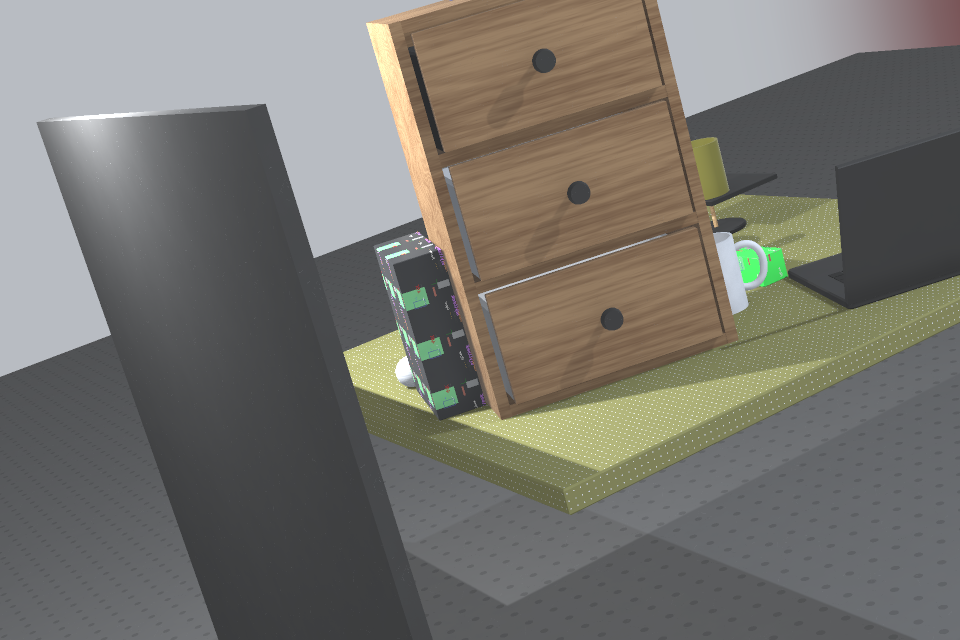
the camera and the box near (430, 324) more than 400 centimeters apart?

Nope

Estimate the distance that separates the box near (430, 324) and the spot at (845, 633). [centimetres]

Approximately 99 centimeters

Given the spot at (763, 229) and the spot at (384, 299), return the one closer to the camera.

The spot at (763, 229)

